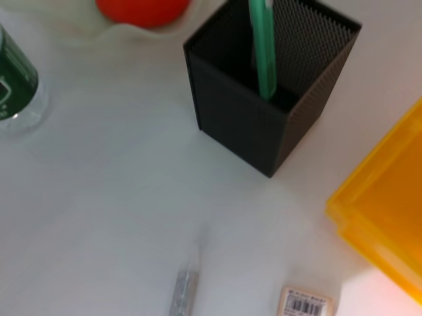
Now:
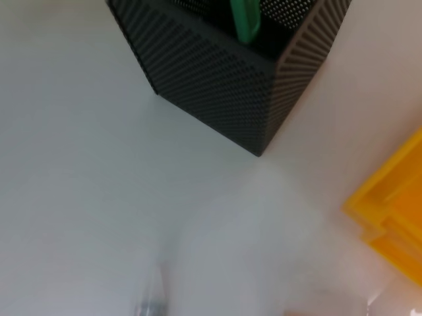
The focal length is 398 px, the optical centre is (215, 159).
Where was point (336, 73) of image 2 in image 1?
[327, 124]
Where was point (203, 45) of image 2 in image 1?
[243, 102]
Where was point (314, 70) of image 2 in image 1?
[312, 121]
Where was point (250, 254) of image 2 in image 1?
[260, 246]
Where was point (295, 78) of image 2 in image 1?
[297, 125]
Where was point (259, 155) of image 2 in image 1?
[270, 177]
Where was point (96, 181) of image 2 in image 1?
[154, 188]
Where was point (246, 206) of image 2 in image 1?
[259, 212]
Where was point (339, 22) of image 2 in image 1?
[328, 91]
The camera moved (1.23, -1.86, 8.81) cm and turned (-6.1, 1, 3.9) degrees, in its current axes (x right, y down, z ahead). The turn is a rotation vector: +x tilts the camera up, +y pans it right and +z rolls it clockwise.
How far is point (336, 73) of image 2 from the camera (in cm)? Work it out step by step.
In image 1: (327, 124)
Lens distortion: small
With the camera's turn undone = (327, 124) rotated by (6.1, -1, -3.9) degrees = (317, 74)
Disparity in x = 317 − 336 = -19 px
Pixels from centre = 317 − 215 = 102 px
Depth = (focal length × move right − pixels from centre × move ahead) / disparity = (398 × 1.23 − 102 × 8.81) / (-19) = (489.54 − 898.62) / (-19) = -409.08 / (-19) = 21.5 cm
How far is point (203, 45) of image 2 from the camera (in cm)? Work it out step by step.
In image 1: (243, 102)
Lens distortion: small
With the camera's turn undone = (243, 102) rotated by (6.1, -1, -3.9) degrees = (231, 56)
Disparity in x = 231 − 203 = 28 px
Pixels from centre = 231 − 215 = 16 px
Depth = (focal length × move right − pixels from centre × move ahead) / disparity = (398 × 1.23 − 16 × 8.81) / 28 = (489.54 − 140.96) / 28 = 348.58 / 28 = 12.4 cm
